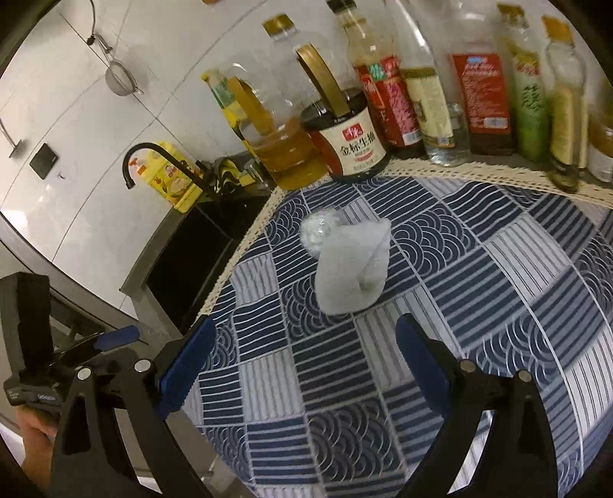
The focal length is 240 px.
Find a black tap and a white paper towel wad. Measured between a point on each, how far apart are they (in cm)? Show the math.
Black tap: pixel (141, 146), depth ≈ 46.4 cm
White paper towel wad: pixel (354, 258), depth ≈ 19.3 cm
Gap in the image plane ≈ 55.3 cm
Depth gap = 46.4 - 19.3 = 27.1 cm
Straight-line distance = √(gap in the image plane² + depth gap²) = √(55.3² + 27.1²) = 61.6 cm
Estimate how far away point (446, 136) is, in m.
0.212
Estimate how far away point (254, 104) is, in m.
0.275
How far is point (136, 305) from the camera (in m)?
0.562
